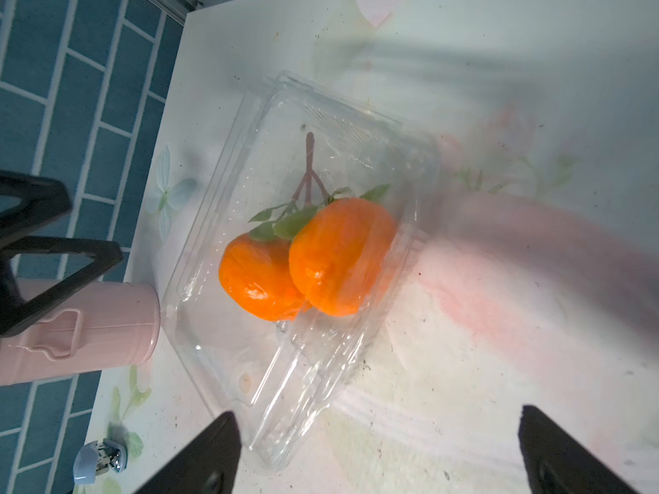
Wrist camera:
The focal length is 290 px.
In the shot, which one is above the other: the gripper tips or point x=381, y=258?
point x=381, y=258
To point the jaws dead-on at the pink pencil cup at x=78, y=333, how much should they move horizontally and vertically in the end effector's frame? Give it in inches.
11.3 inches to the left, then 3.9 inches down
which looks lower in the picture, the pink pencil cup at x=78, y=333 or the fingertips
the fingertips
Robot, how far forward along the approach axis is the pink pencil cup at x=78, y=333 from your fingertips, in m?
0.153 metres
